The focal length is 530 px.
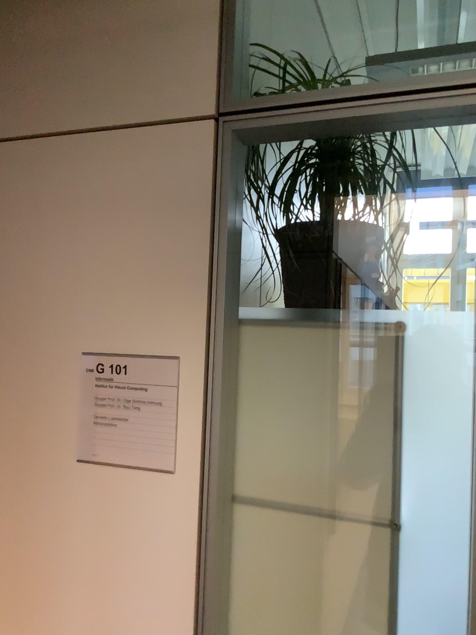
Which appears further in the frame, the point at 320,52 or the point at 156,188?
the point at 320,52

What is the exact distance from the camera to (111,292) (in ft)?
3.41

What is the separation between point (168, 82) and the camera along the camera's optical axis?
102 cm

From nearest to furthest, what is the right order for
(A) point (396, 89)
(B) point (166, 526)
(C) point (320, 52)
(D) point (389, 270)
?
(A) point (396, 89)
(B) point (166, 526)
(D) point (389, 270)
(C) point (320, 52)

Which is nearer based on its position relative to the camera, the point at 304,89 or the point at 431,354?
the point at 431,354

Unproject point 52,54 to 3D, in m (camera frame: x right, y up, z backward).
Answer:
(-0.39, 0.55, -1.12)

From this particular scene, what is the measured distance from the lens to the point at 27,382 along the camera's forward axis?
110 cm

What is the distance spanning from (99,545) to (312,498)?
420 millimetres

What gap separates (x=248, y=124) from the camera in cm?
97

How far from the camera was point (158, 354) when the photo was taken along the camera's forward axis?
100 cm

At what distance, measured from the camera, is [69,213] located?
1.09 meters

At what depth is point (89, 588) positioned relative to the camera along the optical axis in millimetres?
1019

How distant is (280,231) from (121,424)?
0.57 metres

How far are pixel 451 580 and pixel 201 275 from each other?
2.23 ft

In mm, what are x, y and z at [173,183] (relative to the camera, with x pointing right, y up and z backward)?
(-121, 242, -1005)

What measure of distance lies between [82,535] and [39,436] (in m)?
0.21

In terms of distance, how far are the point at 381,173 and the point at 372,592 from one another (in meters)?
0.90

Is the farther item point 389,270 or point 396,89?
point 389,270

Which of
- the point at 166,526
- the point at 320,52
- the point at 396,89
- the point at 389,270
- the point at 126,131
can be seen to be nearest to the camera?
the point at 396,89

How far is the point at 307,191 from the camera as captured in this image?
1.19 m

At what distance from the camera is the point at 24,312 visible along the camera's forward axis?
1115 mm

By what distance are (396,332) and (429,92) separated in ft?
1.35

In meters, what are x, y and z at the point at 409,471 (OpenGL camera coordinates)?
(0.30, -0.28, -0.93)
